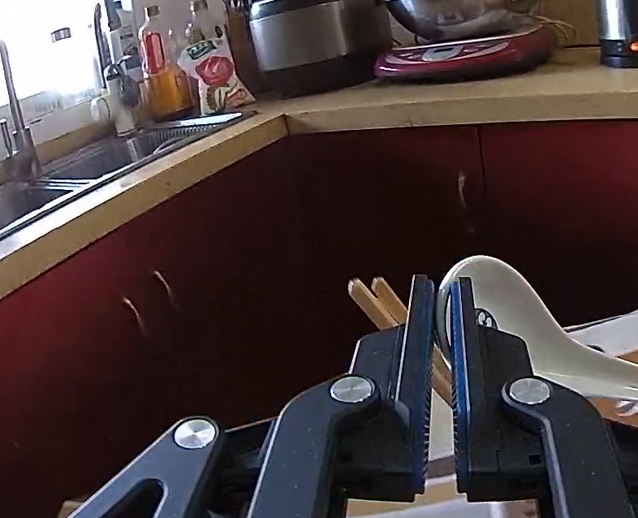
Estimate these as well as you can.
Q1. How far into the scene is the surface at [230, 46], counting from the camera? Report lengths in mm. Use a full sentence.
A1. The surface at [230, 46] has a depth from the camera of 1105 mm.

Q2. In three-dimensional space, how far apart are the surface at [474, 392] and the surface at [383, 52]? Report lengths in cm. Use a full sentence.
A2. A straight line from the surface at [474, 392] to the surface at [383, 52] would be 100.0 cm long.

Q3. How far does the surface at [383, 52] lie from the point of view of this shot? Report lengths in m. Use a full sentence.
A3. Looking through the camera, the surface at [383, 52] is about 0.968 m away.

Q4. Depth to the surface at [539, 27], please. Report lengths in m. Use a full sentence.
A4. The camera sees the surface at [539, 27] at a depth of 0.809 m.

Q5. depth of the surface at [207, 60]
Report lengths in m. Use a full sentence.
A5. In this image, the depth of the surface at [207, 60] is roughly 1.058 m.

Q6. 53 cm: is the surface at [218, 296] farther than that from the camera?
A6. yes

